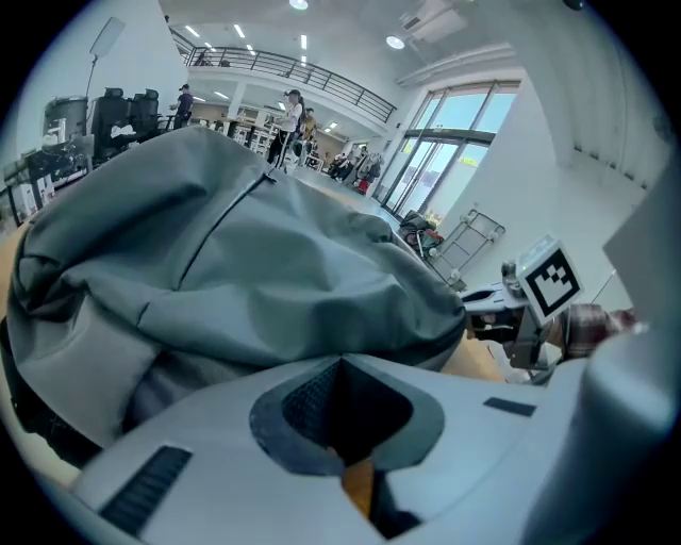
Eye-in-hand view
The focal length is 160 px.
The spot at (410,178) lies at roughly 382 centimeters from the camera.
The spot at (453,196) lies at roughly 264 centimeters from the camera.
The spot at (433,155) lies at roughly 316 centimeters from the camera.
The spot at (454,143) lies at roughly 257 centimeters from the camera.
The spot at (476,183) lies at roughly 198 centimeters from the camera.
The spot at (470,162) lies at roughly 228 centimeters from the camera.
